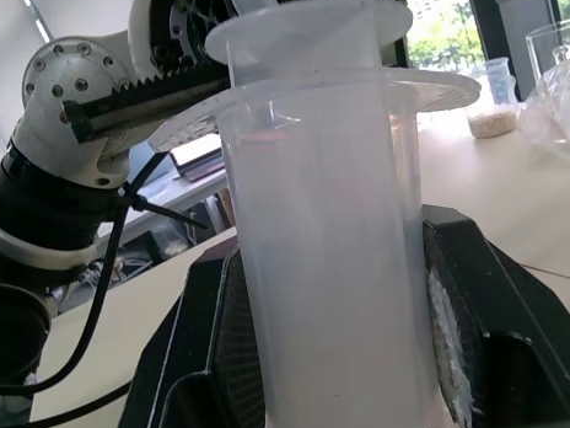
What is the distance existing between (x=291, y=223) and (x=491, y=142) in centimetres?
67.6

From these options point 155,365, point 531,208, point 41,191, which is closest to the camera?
point 155,365

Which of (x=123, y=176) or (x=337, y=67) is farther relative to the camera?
(x=123, y=176)

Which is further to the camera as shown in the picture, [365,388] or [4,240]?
[4,240]

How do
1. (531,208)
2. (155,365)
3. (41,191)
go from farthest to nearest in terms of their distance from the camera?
(531,208)
(41,191)
(155,365)

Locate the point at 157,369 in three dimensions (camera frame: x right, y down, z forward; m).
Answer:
(-0.016, 0.020, 0.063)

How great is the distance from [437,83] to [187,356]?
0.186 ft

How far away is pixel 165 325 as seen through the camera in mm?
69

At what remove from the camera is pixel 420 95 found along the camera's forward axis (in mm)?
82

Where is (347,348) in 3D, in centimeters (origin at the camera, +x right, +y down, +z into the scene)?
(1.0, 2.2, 7.9)

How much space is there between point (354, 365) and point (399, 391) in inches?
0.40

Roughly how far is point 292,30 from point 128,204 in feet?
0.655

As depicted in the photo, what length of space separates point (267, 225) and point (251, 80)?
2.5 cm

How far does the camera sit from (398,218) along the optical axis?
0.079 metres

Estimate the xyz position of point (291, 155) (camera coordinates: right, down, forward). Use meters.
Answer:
(0.001, -0.009, 0.075)

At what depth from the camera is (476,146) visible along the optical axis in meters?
0.688

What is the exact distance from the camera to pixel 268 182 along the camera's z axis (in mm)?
77

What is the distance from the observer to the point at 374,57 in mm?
79

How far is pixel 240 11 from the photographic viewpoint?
88 mm

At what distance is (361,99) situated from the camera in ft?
0.243

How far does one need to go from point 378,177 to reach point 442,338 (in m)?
0.028

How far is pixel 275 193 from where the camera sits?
7.7 cm

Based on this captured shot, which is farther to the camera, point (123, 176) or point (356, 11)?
point (123, 176)
